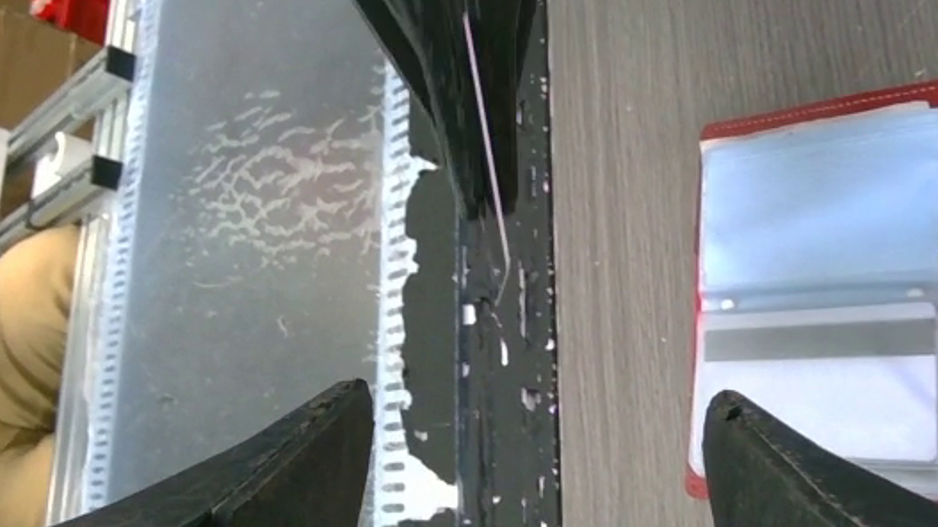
The forward offset of the card holder located at (833, 178) from the gripper's fingertips along the approach axis is 14.4 centimetres.
Compared with the jaws, the card holder located at (833, 178) is off to the right.
